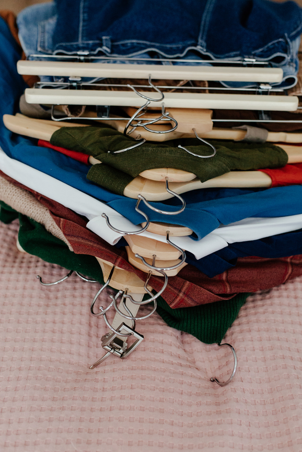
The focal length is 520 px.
- the wooden hanger at (167,100) real-world length: 35.0 cm.
- depth to the wooden hanger at (167,100): 66.3 cm.
